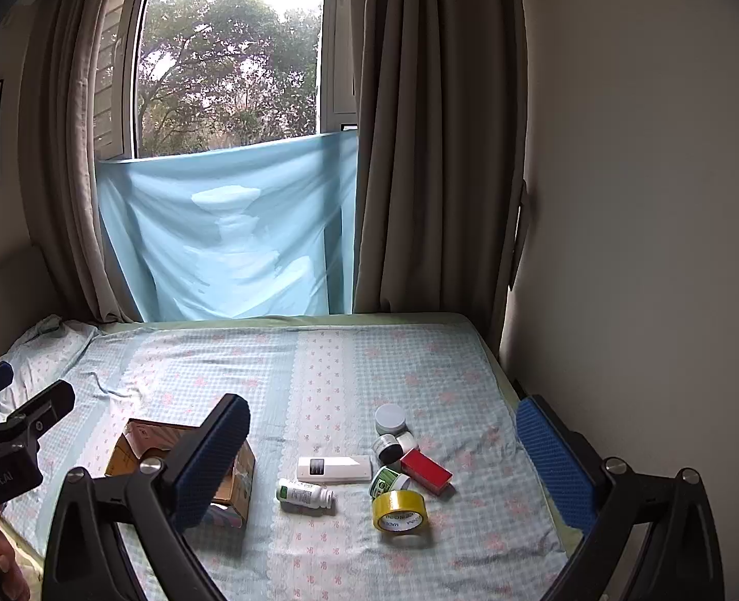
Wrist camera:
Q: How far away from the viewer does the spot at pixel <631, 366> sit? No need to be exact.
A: around 20 inches
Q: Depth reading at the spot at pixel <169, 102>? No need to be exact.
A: around 32 inches
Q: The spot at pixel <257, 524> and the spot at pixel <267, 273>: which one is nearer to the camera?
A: the spot at pixel <257, 524>
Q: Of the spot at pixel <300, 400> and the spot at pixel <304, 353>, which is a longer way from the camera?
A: the spot at pixel <304, 353>
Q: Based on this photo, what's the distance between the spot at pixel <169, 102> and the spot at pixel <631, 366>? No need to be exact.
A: around 65 inches
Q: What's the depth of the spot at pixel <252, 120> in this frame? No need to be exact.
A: around 37 inches
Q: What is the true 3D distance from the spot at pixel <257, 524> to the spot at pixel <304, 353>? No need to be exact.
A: around 21 inches
